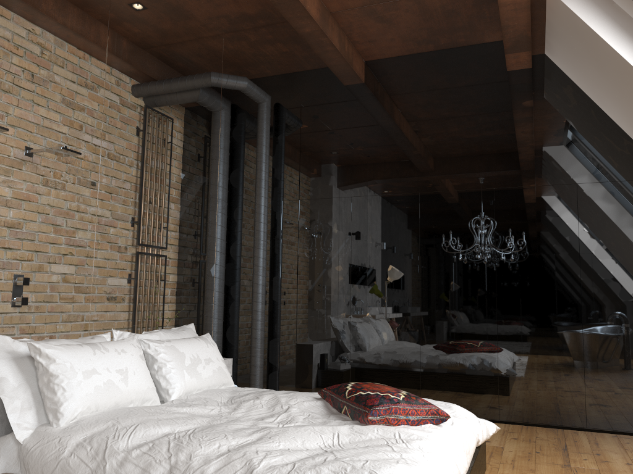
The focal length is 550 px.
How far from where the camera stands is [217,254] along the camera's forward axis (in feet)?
18.2

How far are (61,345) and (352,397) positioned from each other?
146 centimetres

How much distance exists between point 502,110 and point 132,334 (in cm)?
362

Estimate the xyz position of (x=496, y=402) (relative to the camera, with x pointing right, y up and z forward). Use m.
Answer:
(1.52, -1.40, 4.63)

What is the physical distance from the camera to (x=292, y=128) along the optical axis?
5.66 meters

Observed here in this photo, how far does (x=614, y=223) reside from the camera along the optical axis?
4.46m

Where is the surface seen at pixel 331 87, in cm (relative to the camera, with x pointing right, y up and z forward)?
(15, 151, 555)

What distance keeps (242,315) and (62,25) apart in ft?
10.6

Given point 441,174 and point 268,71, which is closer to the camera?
point 441,174

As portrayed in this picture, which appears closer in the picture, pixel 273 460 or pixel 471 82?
pixel 273 460

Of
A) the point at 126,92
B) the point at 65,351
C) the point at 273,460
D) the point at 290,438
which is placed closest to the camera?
the point at 273,460

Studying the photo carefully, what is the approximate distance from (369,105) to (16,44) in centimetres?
322

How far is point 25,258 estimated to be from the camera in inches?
119

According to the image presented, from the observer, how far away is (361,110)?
5.40 metres

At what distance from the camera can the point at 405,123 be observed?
522 centimetres

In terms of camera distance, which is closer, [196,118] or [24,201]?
[24,201]

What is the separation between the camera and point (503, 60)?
194 inches

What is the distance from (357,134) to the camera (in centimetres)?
538

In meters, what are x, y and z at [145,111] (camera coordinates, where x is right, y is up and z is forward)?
(-1.24, 0.91, 3.98)

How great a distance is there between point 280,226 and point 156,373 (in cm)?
259

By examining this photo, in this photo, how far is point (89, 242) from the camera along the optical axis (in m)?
3.44

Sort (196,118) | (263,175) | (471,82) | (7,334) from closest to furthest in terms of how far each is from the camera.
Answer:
(7,334), (196,118), (471,82), (263,175)

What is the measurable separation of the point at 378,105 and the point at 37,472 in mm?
4198
